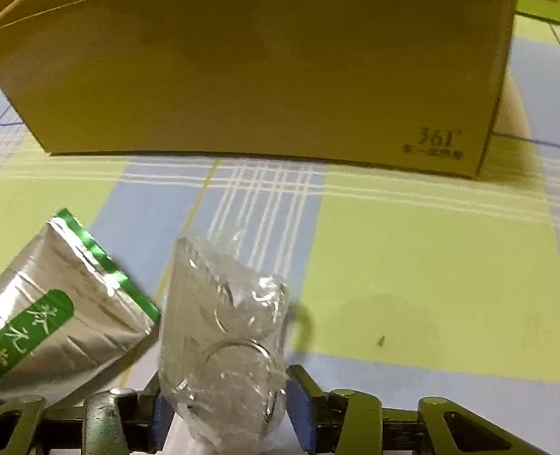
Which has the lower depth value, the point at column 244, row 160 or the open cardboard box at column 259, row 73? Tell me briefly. the open cardboard box at column 259, row 73
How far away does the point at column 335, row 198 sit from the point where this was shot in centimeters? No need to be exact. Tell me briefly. Roughly 25 centimetres.
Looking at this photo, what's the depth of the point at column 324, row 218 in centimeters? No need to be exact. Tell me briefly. Somewhere near 24 centimetres.
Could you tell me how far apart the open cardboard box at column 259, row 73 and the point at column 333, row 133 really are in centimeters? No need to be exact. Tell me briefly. I'd say 6 centimetres.
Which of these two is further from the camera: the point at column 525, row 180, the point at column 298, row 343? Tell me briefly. It would be the point at column 525, row 180.
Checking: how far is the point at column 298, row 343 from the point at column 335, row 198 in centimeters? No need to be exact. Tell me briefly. About 9 centimetres, straight-line.
